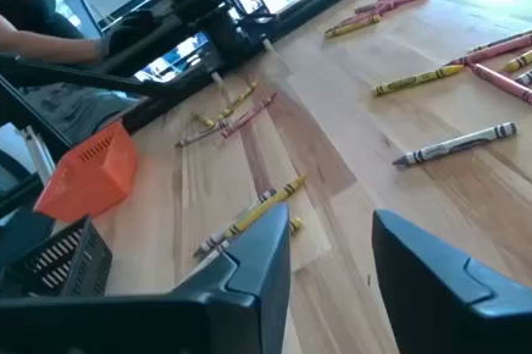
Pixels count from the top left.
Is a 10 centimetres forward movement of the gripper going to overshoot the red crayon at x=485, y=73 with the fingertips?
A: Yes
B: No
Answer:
B: No
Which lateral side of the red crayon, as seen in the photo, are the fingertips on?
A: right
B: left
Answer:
B: left
